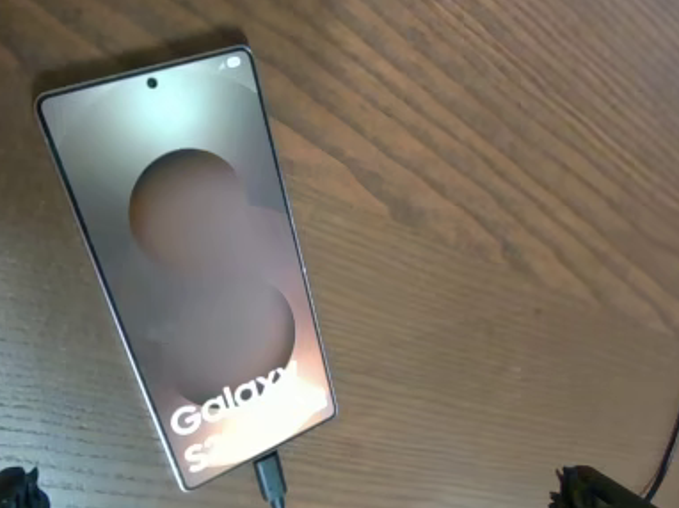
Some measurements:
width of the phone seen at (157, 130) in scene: 8 cm
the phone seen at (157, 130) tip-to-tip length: 16 cm
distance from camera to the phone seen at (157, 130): 20 cm
